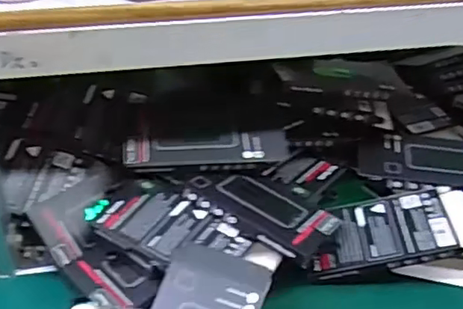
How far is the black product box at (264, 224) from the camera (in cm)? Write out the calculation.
Opposite edges: (198, 175), (324, 243)
Actual span ≈ 13.0 cm
Apparent span = √((324 − 198)² + (243 − 175)²) = 143 px
Focal length ≈ 570 px
Distance from the camera = focal length × actual span / apparent span = 570 × 13.0 / 143 = 51.8 cm
